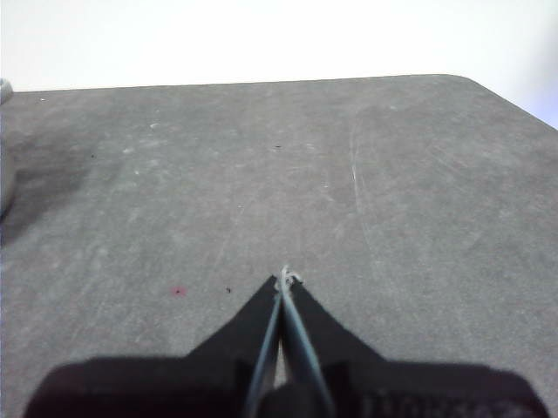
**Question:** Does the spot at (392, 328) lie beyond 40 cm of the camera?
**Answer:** no

